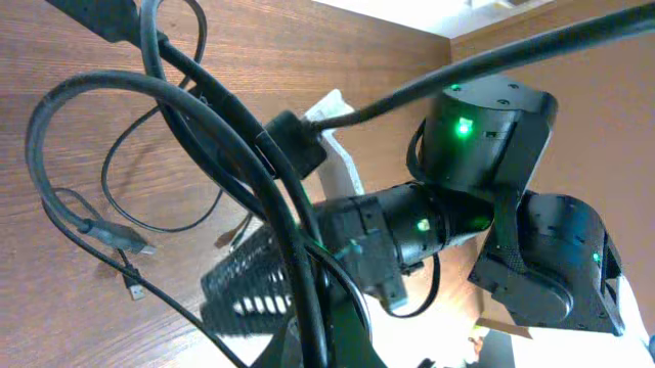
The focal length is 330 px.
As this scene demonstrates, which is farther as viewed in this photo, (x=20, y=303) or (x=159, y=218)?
(x=159, y=218)

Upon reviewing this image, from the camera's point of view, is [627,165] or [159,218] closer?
[159,218]

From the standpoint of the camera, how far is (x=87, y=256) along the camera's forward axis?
30.5 centimetres

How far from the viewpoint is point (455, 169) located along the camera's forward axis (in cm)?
20.4

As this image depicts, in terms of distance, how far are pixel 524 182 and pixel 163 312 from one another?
35.6 cm

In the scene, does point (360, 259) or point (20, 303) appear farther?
point (20, 303)

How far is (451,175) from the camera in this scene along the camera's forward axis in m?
0.21

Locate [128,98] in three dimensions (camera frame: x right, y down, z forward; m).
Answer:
(-0.205, -0.088, 0.338)

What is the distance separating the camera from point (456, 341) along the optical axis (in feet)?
2.78

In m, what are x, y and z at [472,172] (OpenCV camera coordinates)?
(0.087, -0.007, 0.201)

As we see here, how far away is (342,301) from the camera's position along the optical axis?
82 millimetres

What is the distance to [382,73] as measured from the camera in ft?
2.19

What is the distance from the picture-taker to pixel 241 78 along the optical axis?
0.43m

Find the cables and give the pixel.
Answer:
[235, 153]

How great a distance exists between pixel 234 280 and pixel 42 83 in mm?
279

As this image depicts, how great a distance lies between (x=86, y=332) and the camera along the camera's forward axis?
0.30 meters

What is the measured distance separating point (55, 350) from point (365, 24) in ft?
2.14

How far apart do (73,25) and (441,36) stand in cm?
82.1
